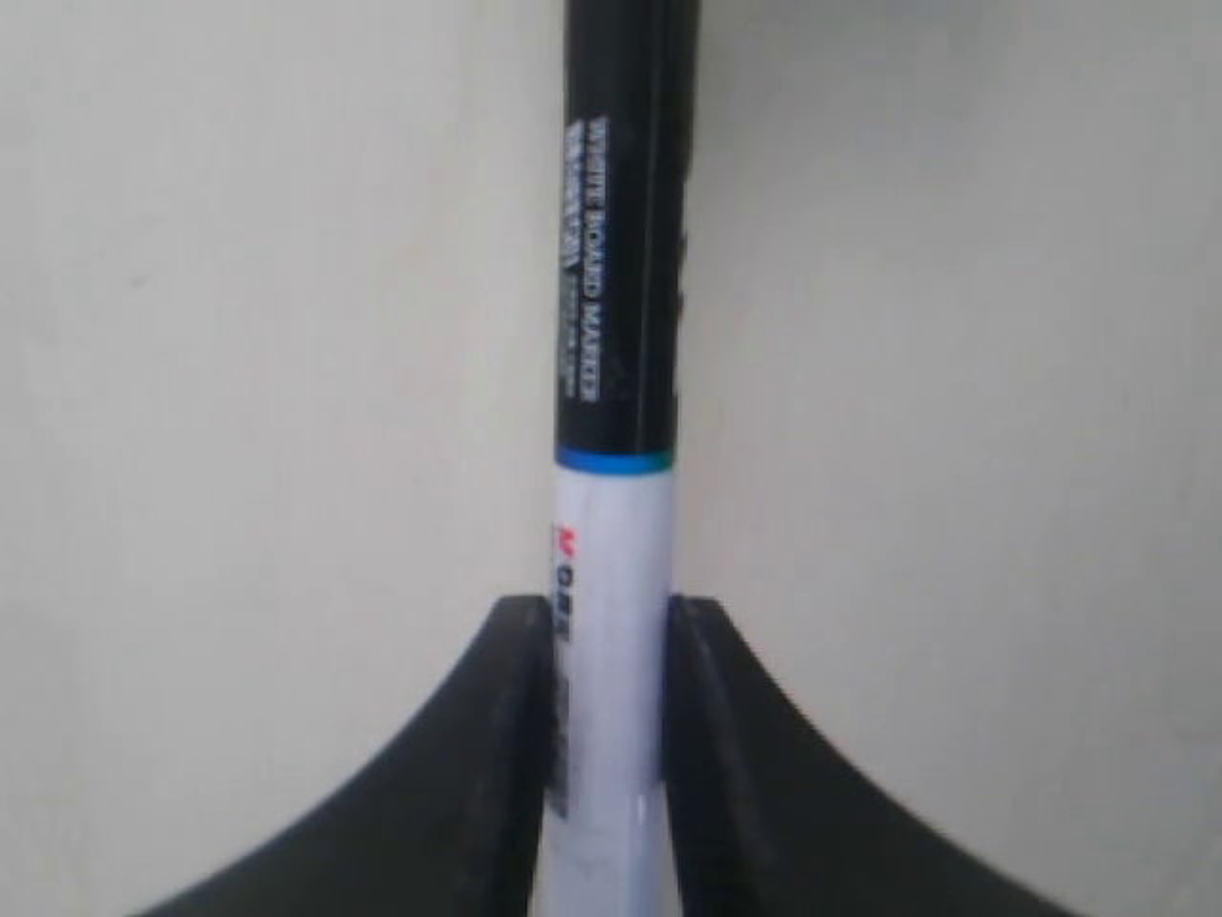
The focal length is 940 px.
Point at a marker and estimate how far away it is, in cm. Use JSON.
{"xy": [631, 48], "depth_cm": 8.9}
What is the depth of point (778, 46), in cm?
12.7
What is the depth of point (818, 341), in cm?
13.7
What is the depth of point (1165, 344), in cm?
13.1
